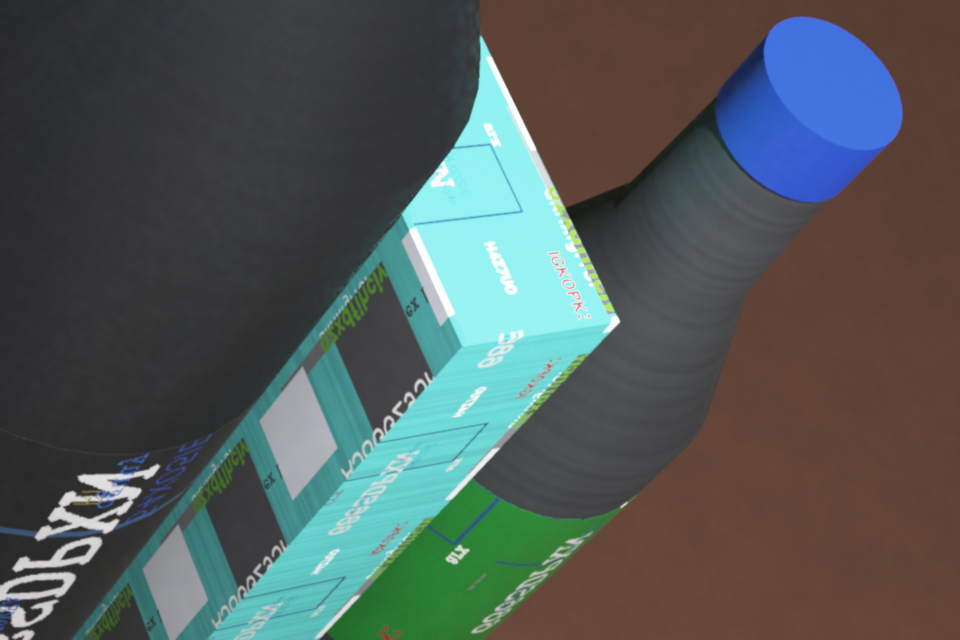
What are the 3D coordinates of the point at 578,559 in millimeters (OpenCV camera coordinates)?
(74, 180, 1871)

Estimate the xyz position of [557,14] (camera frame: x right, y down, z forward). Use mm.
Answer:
(68, -268, 2187)

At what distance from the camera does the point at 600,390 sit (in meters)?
0.498

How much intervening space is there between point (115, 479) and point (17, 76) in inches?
3.79

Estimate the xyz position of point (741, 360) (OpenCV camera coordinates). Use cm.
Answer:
(21.6, 3.4, 206.4)

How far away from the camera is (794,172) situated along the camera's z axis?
0.456 meters

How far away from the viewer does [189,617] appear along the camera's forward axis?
0.538 metres

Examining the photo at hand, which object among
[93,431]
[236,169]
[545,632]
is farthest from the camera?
[545,632]

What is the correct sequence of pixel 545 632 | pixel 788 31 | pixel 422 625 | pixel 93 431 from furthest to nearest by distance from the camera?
pixel 545 632 → pixel 422 625 → pixel 788 31 → pixel 93 431

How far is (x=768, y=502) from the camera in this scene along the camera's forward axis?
78.43 inches

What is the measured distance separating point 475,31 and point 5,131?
7.6 cm

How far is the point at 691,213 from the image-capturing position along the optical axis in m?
0.472

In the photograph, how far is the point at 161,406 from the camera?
423 millimetres

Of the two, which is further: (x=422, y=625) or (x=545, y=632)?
(x=545, y=632)

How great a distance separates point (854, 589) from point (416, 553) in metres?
1.483

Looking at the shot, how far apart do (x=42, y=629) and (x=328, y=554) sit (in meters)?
0.060

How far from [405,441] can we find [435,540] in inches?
2.69

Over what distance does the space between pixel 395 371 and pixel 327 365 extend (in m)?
0.023

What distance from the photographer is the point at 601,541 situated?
1890 mm

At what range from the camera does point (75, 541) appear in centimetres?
46.1

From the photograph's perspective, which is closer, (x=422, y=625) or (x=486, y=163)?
(x=486, y=163)

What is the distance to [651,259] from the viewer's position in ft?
1.583

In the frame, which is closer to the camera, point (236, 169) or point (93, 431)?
point (236, 169)
